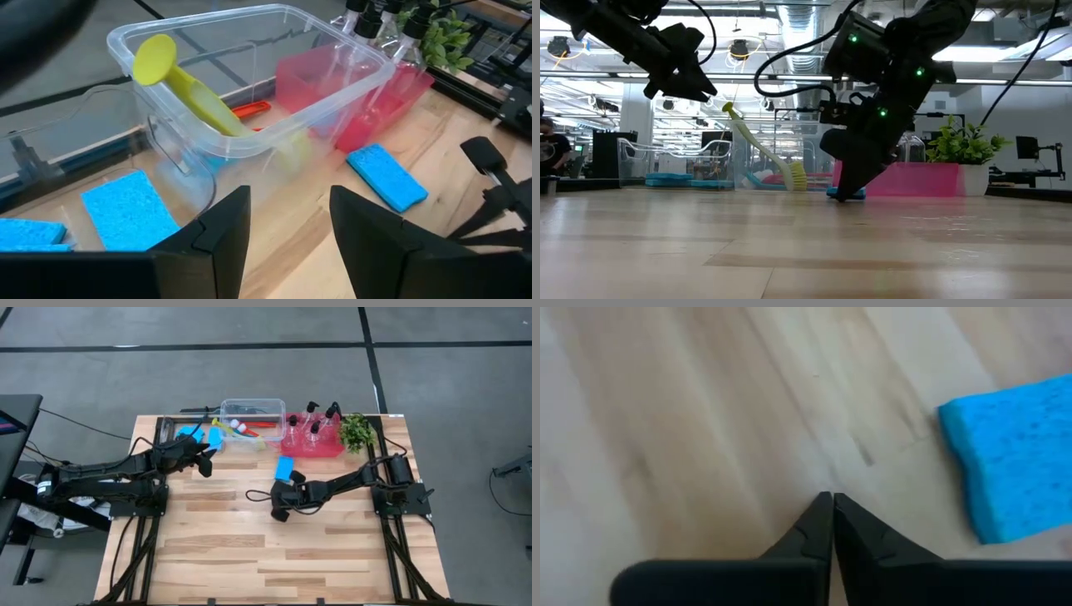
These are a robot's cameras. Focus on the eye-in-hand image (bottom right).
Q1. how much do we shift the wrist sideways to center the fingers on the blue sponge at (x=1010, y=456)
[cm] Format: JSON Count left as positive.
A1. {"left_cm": -6.2}

